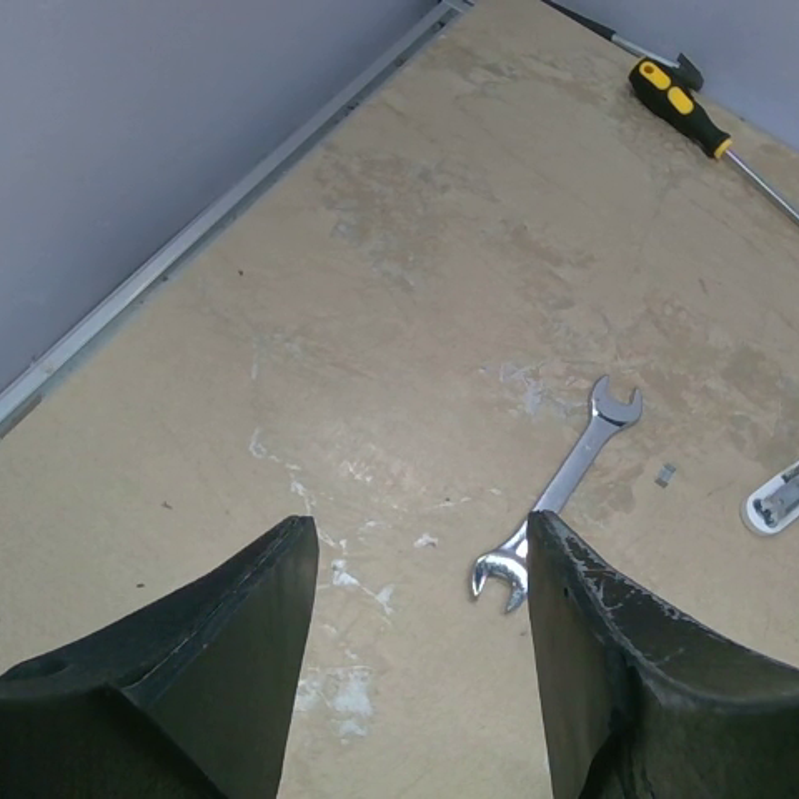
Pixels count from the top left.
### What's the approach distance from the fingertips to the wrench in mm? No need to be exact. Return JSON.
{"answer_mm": 120}

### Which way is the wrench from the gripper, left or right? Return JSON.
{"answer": "right"}

